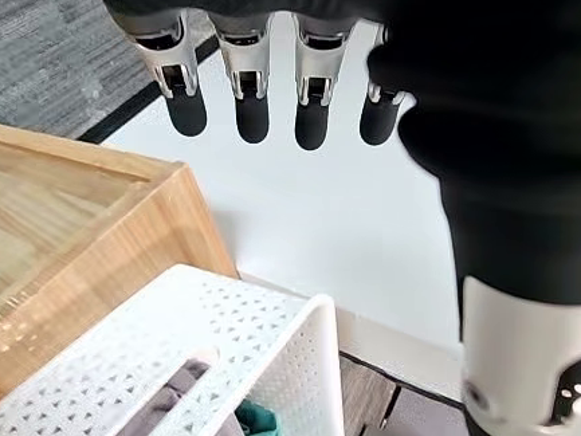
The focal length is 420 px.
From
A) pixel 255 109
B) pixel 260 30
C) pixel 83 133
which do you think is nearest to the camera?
pixel 260 30

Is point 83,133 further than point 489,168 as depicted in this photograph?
Yes

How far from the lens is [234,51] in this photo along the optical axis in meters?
0.14

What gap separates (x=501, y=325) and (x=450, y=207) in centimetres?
2.2

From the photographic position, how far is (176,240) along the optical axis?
33.0cm

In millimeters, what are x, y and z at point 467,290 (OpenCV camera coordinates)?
(30, 12, 71)

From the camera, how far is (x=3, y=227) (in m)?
0.34

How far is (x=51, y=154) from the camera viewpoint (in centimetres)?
40.9

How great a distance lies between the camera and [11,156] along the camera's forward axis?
1.408ft

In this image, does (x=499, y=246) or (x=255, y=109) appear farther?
(x=255, y=109)

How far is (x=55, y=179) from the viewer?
375 mm

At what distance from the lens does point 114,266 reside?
29.6 cm

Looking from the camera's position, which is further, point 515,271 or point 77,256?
point 77,256

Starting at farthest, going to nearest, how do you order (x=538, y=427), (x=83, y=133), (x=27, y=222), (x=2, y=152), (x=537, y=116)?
(x=83, y=133) → (x=2, y=152) → (x=27, y=222) → (x=538, y=427) → (x=537, y=116)

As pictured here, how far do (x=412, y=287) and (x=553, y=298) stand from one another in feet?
0.96

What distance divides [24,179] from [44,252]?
0.415ft

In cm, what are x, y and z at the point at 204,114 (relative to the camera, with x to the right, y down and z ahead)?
(-3.5, -4.2, 17.2)

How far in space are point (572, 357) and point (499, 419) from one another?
0.02 m

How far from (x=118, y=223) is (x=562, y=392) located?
280 mm

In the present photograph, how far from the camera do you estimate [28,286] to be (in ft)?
0.90

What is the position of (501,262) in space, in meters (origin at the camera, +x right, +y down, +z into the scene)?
(0.031, 0.007, 0.062)

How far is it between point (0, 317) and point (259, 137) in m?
0.20

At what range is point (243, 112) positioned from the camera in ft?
0.56
